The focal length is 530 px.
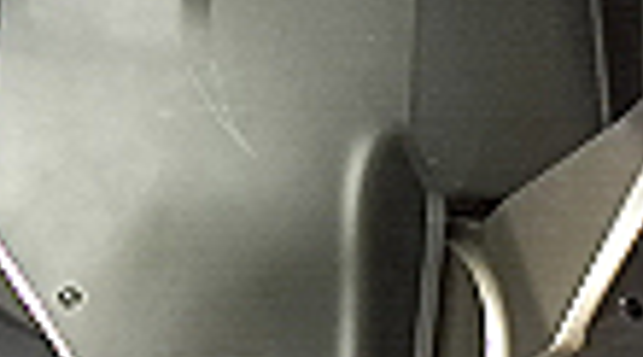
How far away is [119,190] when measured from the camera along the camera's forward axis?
0.281m

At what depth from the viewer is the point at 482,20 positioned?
15.76 inches

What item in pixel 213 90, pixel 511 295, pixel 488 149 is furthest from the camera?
pixel 488 149

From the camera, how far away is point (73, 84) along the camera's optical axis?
0.281 meters

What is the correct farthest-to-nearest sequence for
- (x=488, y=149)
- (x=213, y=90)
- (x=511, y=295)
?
(x=488, y=149) → (x=213, y=90) → (x=511, y=295)

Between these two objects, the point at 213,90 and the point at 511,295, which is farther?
the point at 213,90

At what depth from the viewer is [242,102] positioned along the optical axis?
308mm

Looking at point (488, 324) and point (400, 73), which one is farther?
point (400, 73)

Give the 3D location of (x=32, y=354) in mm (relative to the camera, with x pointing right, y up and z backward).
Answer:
(-295, -181, -556)

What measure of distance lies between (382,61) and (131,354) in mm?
224

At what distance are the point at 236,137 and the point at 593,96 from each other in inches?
11.73

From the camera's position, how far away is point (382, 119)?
333 millimetres

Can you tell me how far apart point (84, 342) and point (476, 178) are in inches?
10.67

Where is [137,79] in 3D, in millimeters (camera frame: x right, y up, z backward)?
(-97, 52, -290)

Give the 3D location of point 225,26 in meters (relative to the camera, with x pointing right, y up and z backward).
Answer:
(-0.054, 0.087, -0.310)

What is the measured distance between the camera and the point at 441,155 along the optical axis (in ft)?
1.225

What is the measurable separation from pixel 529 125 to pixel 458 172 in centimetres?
7.6

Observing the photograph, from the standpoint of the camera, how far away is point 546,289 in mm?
214

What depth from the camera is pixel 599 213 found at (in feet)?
0.629

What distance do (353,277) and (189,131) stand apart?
0.407ft

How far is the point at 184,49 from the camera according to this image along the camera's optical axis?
30.1cm

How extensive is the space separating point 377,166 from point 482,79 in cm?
13.5

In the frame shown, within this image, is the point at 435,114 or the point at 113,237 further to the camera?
the point at 435,114
